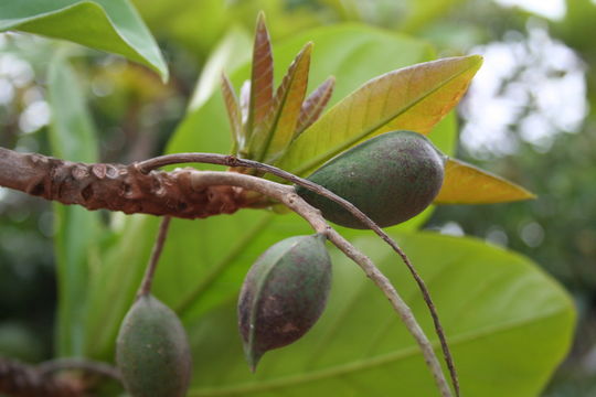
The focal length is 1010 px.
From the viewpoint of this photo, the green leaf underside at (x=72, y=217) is 51.2 cm away.
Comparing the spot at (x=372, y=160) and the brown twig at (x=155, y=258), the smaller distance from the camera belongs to the spot at (x=372, y=160).
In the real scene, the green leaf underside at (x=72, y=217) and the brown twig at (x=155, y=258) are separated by 17.6 cm, point to point.
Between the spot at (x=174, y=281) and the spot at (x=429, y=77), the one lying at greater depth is the spot at (x=174, y=281).
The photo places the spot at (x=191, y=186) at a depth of 31.5 cm.
